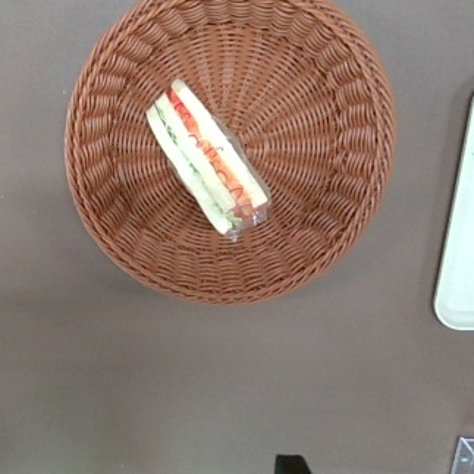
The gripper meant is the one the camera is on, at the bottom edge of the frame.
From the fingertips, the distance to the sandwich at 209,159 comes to 35.0 centimetres.
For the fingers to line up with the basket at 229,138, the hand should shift 7.7 centimetres right.
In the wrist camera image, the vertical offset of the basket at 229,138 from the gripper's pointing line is 11.7 centimetres up.
